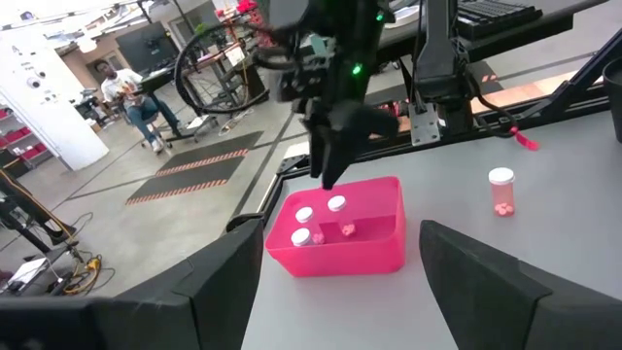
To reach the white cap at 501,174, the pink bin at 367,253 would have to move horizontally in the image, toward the right.
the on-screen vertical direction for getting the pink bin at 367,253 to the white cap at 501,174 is up
